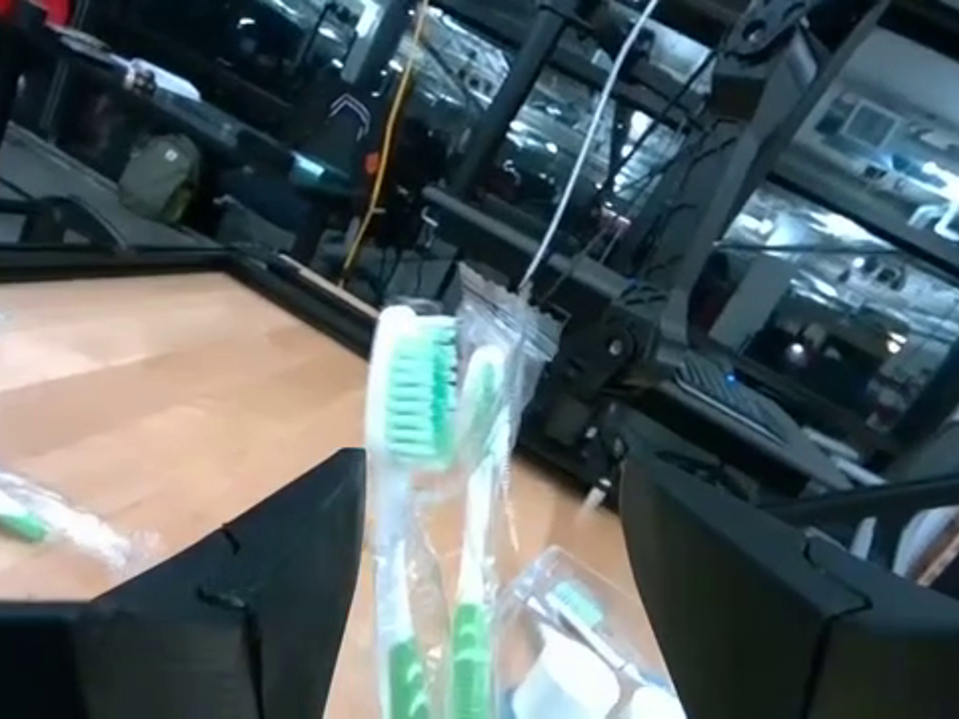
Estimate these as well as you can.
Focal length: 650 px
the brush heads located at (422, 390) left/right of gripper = left
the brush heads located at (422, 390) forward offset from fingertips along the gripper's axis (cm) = 1.6
